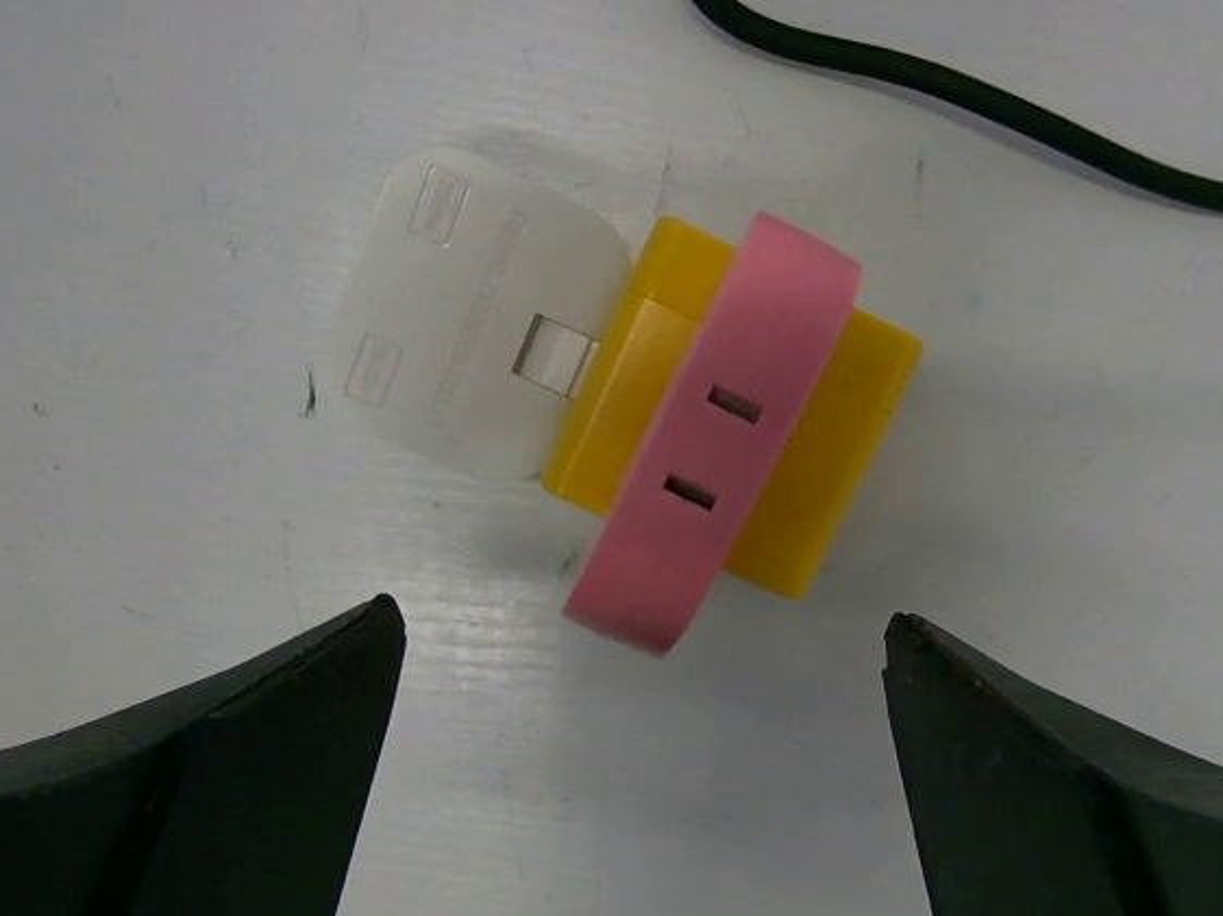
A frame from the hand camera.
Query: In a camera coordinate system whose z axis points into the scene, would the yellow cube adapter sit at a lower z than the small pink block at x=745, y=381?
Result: No
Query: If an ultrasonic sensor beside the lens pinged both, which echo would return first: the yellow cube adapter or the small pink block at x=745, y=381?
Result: The small pink block
